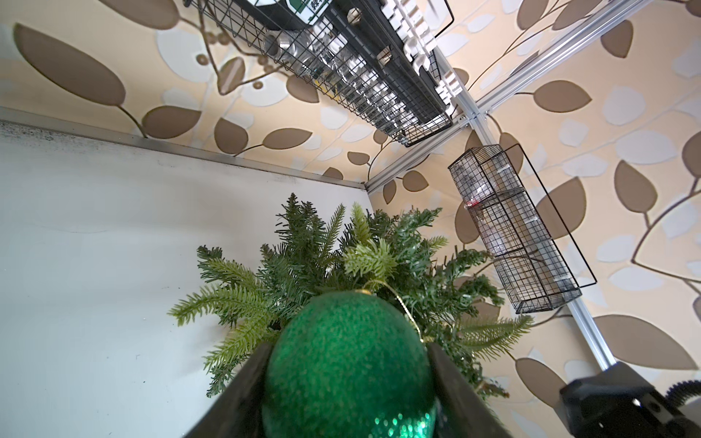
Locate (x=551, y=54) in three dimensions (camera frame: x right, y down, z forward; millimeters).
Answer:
(489, -372, 591)

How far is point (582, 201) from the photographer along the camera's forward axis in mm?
571

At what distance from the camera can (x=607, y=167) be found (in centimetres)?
54.6

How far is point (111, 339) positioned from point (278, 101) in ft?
1.389

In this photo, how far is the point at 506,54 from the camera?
56.6cm

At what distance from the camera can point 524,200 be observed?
0.619 meters

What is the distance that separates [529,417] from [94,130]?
1.094 m

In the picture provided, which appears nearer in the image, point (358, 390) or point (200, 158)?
point (358, 390)

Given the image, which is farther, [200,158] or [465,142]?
[465,142]

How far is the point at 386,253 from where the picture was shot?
0.523 feet

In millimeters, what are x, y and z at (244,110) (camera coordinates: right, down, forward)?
(-200, -191, 464)

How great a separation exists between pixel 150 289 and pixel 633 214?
0.913m

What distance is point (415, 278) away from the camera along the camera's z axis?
17.5 centimetres

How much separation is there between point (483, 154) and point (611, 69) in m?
0.291

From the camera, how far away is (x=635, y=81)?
0.520 meters

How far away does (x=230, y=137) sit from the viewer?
1.662 feet

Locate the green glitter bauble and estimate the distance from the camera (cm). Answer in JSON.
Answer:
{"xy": [348, 361], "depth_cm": 6.9}

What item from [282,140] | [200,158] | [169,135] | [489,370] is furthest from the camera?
[489,370]
